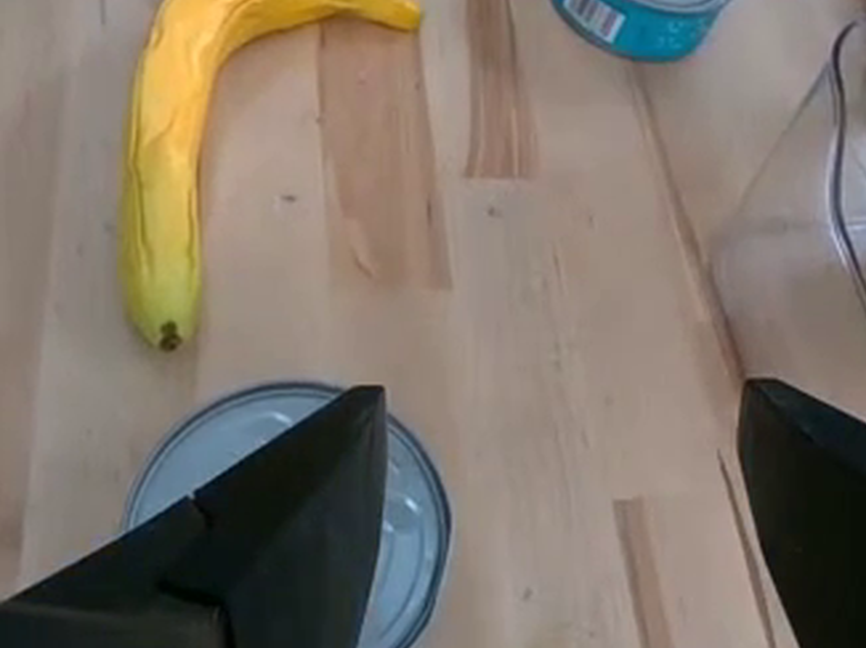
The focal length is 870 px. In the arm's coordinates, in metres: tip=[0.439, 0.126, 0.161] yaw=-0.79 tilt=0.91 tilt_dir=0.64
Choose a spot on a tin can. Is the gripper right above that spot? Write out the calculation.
Tin can: pixel (418, 537)
Spot straight below the gripper: (430, 639)
Offset right in the picture ~ -0.008 m
Offset up in the picture ~ 0.022 m
Picture right, in the arm's axes = (cos(yaw), sin(yaw)) = (cos(-0.79), sin(-0.79)) = (0.704, -0.710)
Picture up, in the arm's axes = (-sin(yaw), cos(yaw)) = (0.710, 0.704)
Move = offset right * picture right + offset up * picture up = -0.008 * (0.704, -0.710) + 0.022 * (0.710, 0.704) = (0.010, 0.021) m
New position = tip + move = (0.439, 0.126) + (0.010, 0.021) = (0.449, 0.147) m
Distance to move = sqrt(0.010**2 + 0.021**2) = 0.023 m
Lined up (within 0.02 m)? 0.023 >= 0.02, so no
